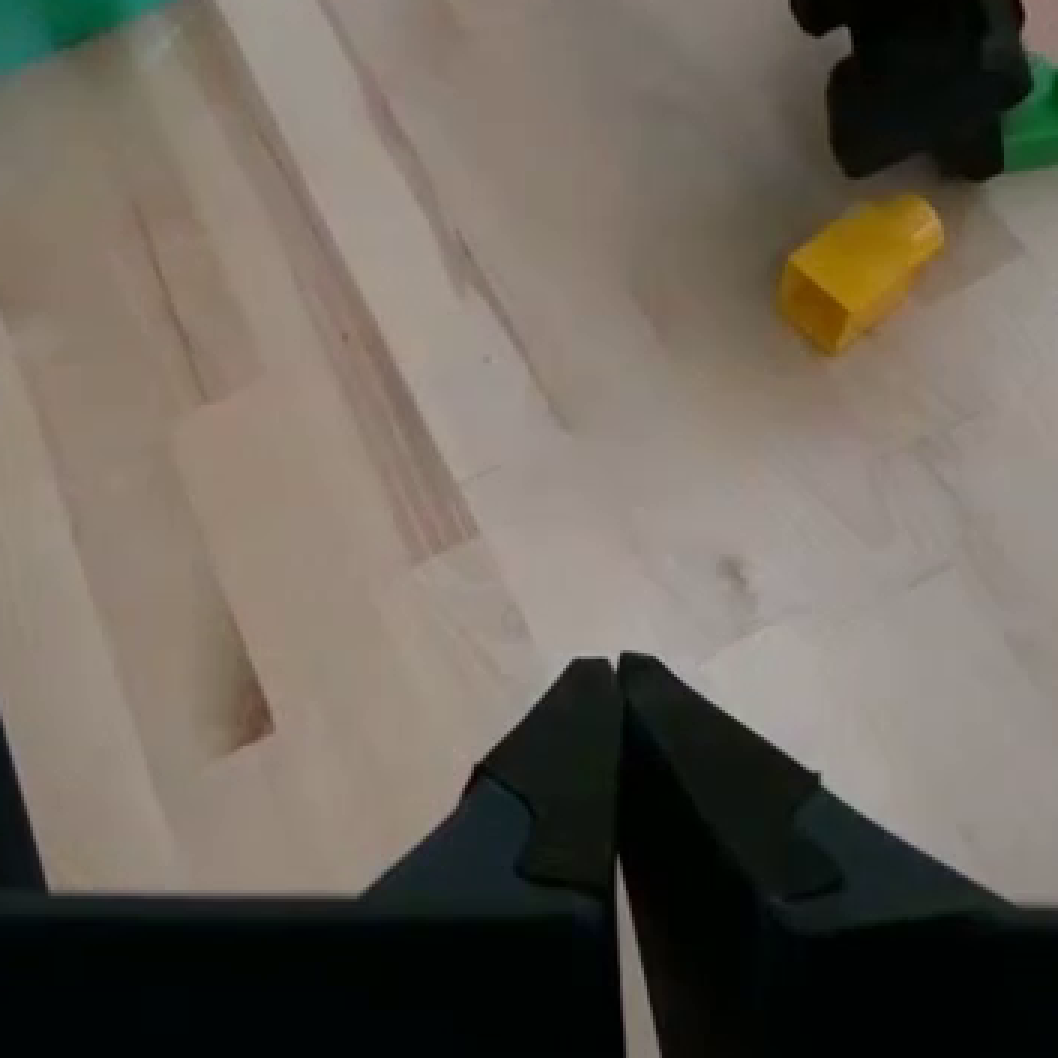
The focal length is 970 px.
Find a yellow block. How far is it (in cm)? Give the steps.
Location: (855, 268)
Endpoints: (790, 323), (934, 210)
Apparent size = √((934 − 790)² + (323 − 210)²) = 183 px
Actual size ≈ 6.3 cm
Distance = focal length × actual size / apparent size = 970 × 6.3 / 183 = 33.4 cm
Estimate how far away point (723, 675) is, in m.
0.327
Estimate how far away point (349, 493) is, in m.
0.364
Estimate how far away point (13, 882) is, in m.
0.329
